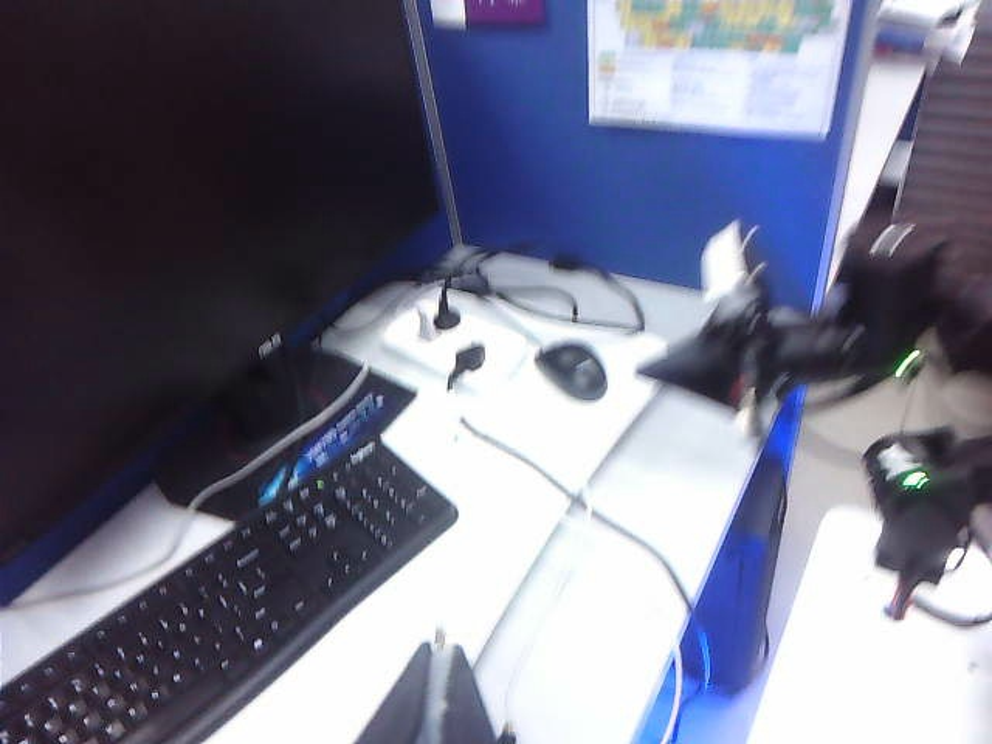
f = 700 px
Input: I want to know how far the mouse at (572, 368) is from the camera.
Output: 799 mm
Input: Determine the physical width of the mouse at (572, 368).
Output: 57 mm
